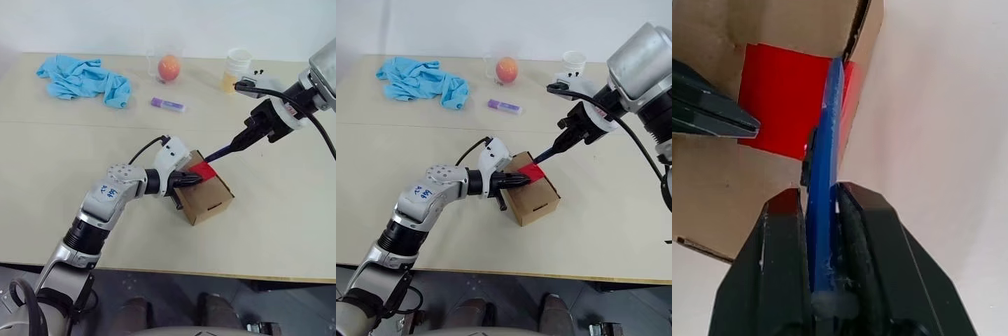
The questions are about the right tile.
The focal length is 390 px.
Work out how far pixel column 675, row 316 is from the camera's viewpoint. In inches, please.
roughly 11.0 in
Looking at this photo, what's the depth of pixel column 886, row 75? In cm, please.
roughly 22.7 cm
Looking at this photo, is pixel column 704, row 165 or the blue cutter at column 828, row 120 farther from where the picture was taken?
pixel column 704, row 165
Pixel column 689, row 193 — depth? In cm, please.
roughly 18.7 cm
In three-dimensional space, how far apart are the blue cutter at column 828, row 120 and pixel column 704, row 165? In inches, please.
roughly 3.9 in
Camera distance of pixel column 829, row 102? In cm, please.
roughly 11.8 cm
